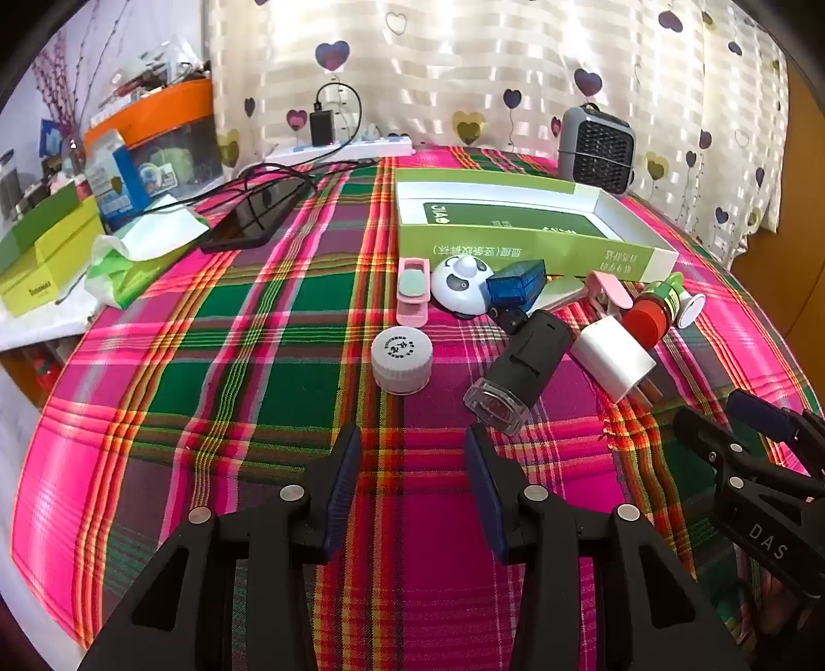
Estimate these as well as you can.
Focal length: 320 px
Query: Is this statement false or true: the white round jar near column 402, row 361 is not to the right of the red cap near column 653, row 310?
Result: true
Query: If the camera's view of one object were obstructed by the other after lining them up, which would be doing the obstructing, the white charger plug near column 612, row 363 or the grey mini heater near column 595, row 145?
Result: the white charger plug
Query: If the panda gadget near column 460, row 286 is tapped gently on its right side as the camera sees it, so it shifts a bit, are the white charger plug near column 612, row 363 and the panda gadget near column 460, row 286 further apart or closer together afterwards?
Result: further apart
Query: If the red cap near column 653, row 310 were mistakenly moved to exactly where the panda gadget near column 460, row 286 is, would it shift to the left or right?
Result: left
